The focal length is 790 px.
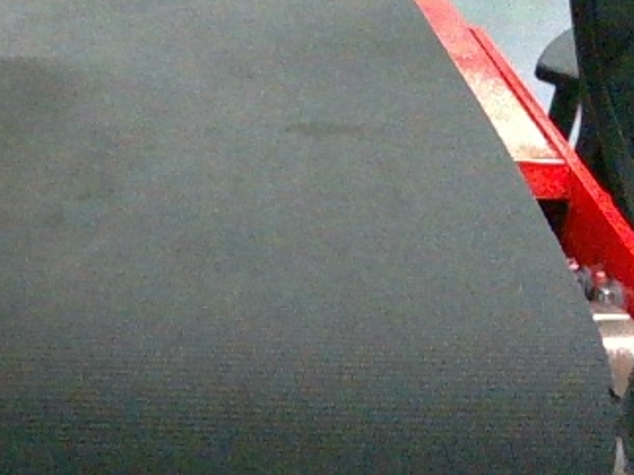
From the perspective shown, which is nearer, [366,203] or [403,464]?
[403,464]

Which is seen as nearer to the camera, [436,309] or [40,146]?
[436,309]

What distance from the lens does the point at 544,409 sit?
305 millimetres

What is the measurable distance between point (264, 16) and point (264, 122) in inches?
8.22

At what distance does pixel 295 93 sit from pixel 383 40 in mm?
129

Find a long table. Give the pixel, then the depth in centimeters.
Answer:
(234, 116), 45.6 centimeters

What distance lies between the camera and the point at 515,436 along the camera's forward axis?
30.2 centimetres

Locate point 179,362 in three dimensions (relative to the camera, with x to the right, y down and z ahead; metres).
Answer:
(-0.052, 0.047, 0.294)

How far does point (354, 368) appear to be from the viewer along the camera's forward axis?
30.2 centimetres

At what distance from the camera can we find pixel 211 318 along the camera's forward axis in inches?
12.20

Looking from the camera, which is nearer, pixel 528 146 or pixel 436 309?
pixel 436 309

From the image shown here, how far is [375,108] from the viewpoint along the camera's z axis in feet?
1.568

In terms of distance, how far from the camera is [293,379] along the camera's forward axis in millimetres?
296

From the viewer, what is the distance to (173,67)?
52.1cm

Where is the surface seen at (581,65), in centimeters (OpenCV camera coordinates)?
(28.6, -18.8, 88.6)

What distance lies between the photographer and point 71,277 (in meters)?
0.320

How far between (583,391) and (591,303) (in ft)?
0.209

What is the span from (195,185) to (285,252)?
0.230 ft
